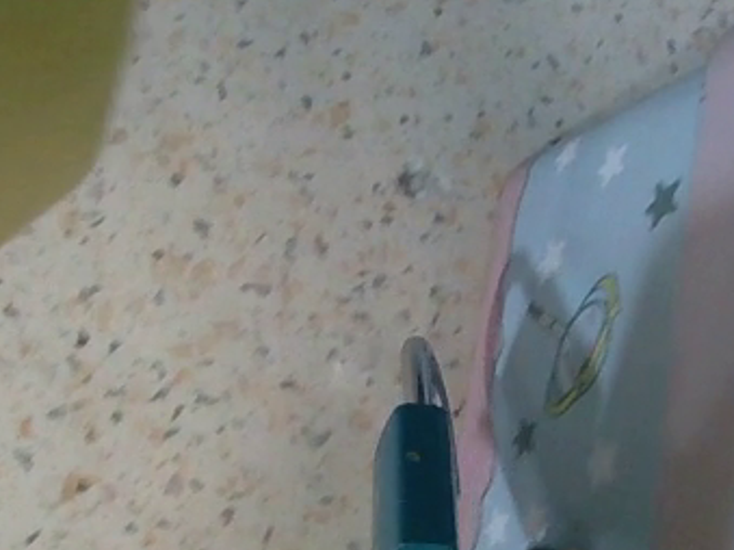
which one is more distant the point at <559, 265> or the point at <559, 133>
The point at <559, 133>
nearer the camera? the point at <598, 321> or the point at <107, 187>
The point at <598, 321>
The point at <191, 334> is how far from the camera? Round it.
About 0.14 m
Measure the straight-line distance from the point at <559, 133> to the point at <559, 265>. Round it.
About 0.05 m
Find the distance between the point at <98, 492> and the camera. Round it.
About 0.13 m
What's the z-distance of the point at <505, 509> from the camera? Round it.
About 0.13 m
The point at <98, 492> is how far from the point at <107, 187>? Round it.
About 0.05 m
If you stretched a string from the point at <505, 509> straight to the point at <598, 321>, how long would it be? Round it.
About 0.03 m
